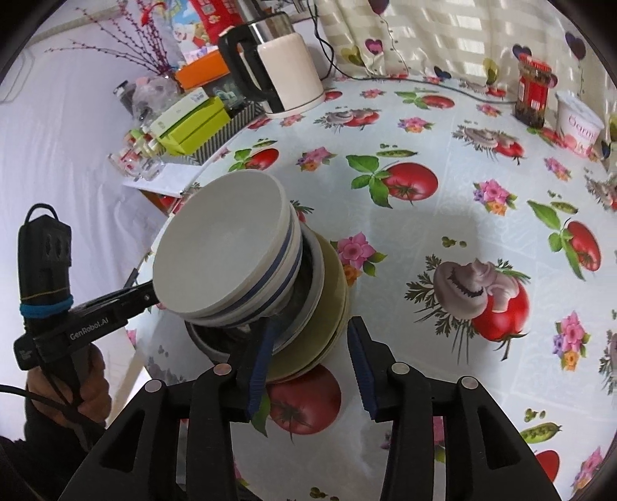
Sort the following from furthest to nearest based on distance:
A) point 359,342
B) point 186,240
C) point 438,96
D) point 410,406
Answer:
point 438,96
point 186,240
point 359,342
point 410,406

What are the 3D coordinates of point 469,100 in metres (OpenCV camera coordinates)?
(0.314, -0.315, 0.299)

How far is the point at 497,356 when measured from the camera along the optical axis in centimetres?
13.4

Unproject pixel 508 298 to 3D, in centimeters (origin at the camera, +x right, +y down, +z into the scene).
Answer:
(17.5, 3.2, 15.0)

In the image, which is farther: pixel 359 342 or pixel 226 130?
pixel 226 130

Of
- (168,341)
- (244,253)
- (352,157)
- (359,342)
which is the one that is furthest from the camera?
(352,157)

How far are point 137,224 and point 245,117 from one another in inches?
32.60

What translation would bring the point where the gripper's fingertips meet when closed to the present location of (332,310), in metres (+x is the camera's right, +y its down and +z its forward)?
(0.017, -0.001, 0.041)

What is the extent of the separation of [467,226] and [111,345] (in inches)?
21.79

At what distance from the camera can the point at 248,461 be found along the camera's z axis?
155 mm

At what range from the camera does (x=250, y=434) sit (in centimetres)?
16.9

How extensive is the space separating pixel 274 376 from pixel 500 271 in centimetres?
21.3

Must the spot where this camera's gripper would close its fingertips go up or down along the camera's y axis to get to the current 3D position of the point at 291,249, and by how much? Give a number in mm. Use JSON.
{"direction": "up", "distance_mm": 44}

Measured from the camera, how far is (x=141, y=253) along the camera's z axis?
100.0 cm

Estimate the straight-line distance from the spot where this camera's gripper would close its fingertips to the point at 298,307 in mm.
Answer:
26

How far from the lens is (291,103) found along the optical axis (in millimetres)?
408

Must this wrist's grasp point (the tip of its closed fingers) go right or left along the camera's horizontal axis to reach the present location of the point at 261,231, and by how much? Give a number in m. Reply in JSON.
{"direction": "left", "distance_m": 0.027}

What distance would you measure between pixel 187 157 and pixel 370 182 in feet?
1.358

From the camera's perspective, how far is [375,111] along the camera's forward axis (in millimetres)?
347

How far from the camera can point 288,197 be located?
0.299 metres

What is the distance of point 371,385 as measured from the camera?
7.3cm

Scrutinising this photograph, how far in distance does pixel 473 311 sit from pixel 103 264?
131.6 centimetres

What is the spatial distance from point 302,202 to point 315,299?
167 millimetres

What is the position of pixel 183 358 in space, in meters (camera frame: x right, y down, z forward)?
(-0.145, 0.112, 0.234)

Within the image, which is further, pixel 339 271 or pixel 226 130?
pixel 226 130

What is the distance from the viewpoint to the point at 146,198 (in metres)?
0.925

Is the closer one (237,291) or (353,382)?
(237,291)
